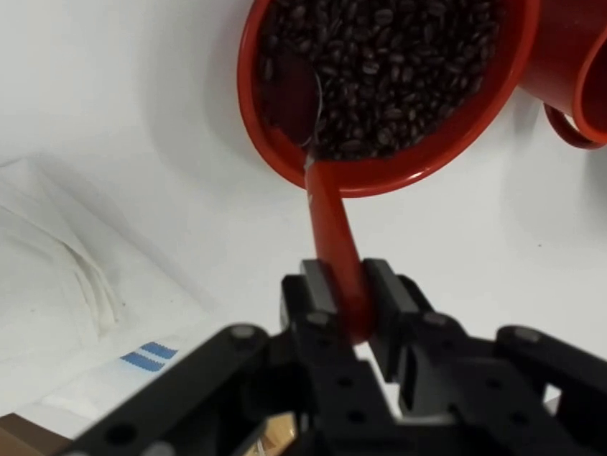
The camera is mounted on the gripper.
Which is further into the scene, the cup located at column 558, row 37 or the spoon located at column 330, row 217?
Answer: the cup
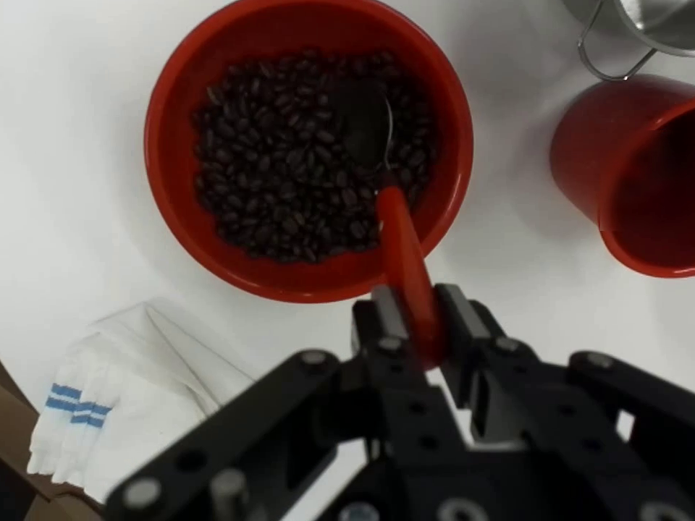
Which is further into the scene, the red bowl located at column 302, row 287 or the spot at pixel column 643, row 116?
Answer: the red bowl located at column 302, row 287
